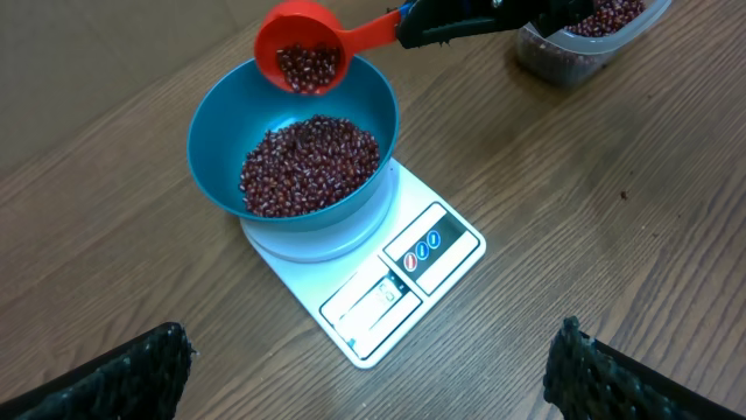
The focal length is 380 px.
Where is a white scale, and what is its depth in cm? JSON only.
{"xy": [368, 270], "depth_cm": 32.0}
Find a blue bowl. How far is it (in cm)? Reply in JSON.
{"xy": [247, 109], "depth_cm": 34.8}
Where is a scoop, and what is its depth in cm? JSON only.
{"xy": [301, 23], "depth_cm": 24.6}
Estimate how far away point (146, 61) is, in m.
0.462
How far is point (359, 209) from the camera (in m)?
0.310
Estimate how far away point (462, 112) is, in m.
0.413
